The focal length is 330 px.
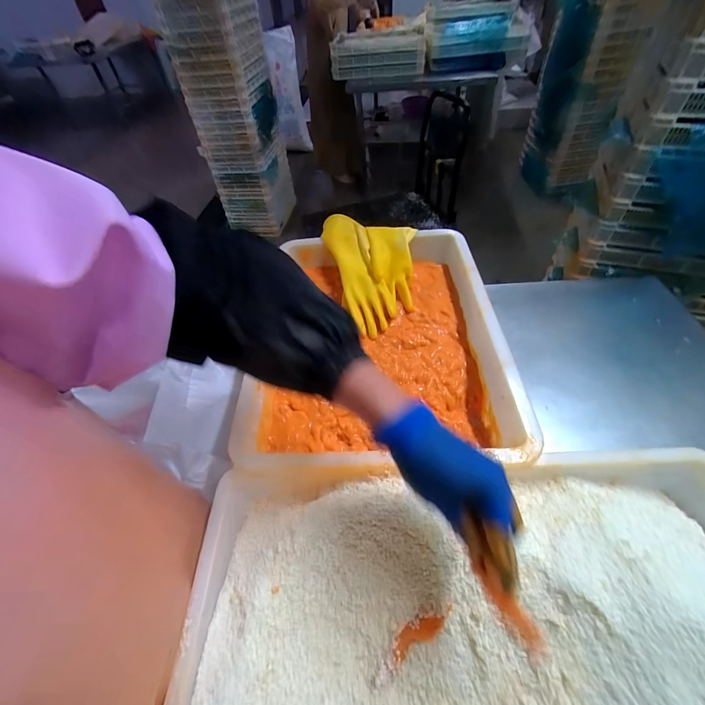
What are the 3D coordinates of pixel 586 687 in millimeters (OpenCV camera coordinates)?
(203, 290, 290)

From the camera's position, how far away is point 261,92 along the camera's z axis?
219.1 centimetres

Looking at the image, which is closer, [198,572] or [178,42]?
[198,572]

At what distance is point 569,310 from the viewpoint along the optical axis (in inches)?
28.21

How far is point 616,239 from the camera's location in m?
0.90

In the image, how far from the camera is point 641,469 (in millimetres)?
394

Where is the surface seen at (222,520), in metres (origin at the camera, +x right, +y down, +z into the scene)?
(-0.151, 0.195, 0.390)

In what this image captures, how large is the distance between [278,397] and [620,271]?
1.01 metres

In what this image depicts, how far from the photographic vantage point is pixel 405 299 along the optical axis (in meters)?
0.63

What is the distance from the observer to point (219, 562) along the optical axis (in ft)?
1.22

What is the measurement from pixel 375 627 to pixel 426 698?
0.07 meters

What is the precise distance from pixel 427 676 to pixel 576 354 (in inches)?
22.39

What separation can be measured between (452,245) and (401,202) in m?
2.00

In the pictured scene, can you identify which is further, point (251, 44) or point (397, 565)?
point (251, 44)

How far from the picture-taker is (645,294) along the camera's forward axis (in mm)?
734

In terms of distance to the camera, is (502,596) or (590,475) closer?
(502,596)

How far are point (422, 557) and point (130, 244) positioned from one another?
14.62 inches

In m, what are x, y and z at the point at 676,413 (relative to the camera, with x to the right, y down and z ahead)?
(0.525, 0.099, 0.543)

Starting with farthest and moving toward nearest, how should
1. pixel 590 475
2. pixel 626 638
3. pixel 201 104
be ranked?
pixel 201 104, pixel 590 475, pixel 626 638

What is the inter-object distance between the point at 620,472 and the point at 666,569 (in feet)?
0.36

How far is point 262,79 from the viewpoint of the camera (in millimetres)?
2136

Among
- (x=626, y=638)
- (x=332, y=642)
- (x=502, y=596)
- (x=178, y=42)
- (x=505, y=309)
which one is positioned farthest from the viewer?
(x=178, y=42)

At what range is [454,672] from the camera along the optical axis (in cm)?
31.4
